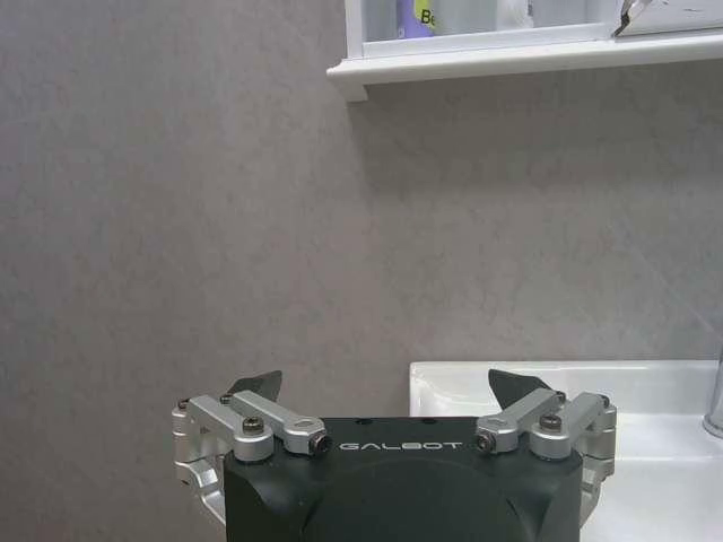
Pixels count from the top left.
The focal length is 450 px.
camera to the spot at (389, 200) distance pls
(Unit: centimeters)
61.1 centimeters.
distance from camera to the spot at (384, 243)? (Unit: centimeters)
62.4 centimeters.
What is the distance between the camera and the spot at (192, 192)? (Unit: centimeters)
64.3 centimeters.
